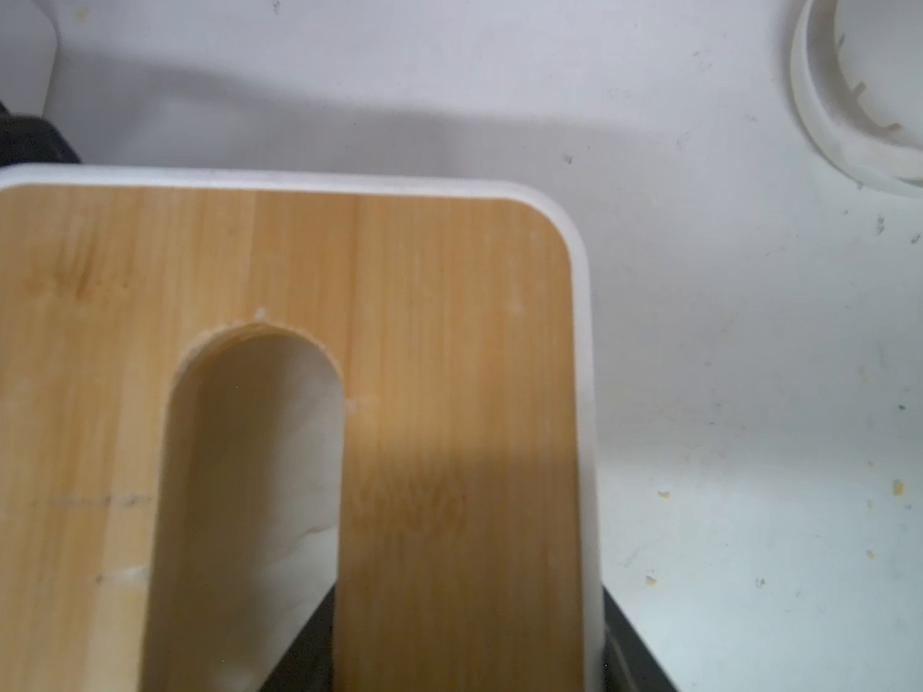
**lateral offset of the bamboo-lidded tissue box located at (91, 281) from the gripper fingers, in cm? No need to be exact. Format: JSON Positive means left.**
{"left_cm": 7}

